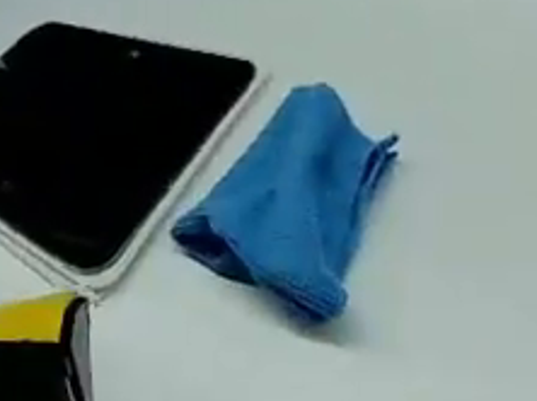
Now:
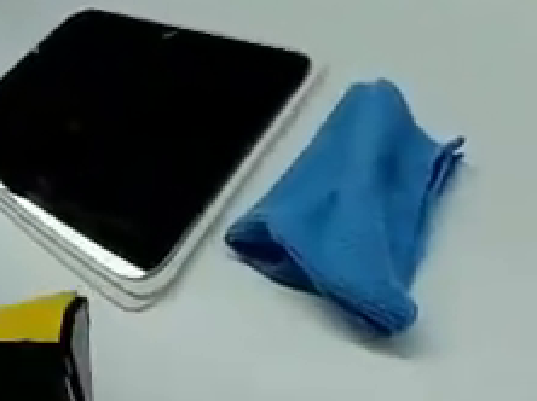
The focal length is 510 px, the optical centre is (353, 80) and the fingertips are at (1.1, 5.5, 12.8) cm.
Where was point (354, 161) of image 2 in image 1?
[291, 160]
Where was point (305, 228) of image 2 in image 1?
[245, 223]
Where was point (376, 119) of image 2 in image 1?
[314, 121]
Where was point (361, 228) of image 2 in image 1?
[296, 222]
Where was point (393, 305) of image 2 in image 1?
[323, 292]
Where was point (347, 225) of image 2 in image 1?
[283, 220]
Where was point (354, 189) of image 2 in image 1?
[290, 186]
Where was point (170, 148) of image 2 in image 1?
[123, 152]
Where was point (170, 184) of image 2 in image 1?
[122, 185]
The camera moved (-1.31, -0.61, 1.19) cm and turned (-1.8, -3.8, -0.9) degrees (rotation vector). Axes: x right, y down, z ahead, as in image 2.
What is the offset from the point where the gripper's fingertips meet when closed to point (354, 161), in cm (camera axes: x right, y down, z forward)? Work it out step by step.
Same point in image 1: (291, 160)
Lens distortion: small
With the camera's turn undone = (291, 160) rotated by (1.8, 3.8, 0.9) degrees = (324, 143)
Parallax in x = 324 - 354 = -30 px
Pixels from centre = 324 - 353 = -29 px
Depth = (focal length × move right - pixels from centre × move ahead) / parallax = (510 × (-1.31) - (-29) × 1.19) / (-30) = (-668.1 - (-34.51)) / (-30) = -633.59 / (-30) = 21.1 cm
Right of the camera = (x - centre x) × depth / focal length = (354 - 353) × 21.1 / 510 = 0.0 cm
Down from the camera = (y - centre y) × depth / focal length = (161 - 80) × 21.1 / 510 = 3.4 cm
From the fingertips = (right, down, depth) - fingertips = (0.0, 3.4, 21.1) - (1.1, 5.5, 12.8) = (-1.1, -2.1, 8.3) cm
Would closing now pinch that exact spot? no
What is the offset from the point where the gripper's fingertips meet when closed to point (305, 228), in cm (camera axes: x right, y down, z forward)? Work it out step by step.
Same point in image 1: (245, 223)
Lens distortion: too large to triangulate
Depth ≈ 18.4 cm
Right of the camera ≈ -1.8 cm
Down from the camera ≈ 5.5 cm
From the fingertips = (right, down, depth) - fingertips = (-1.8, 5.5, 18.4) - (1.1, 5.5, 12.8) = (-2.9, 0.0, 5.6) cm
Would closing now pinch that exact spot? no
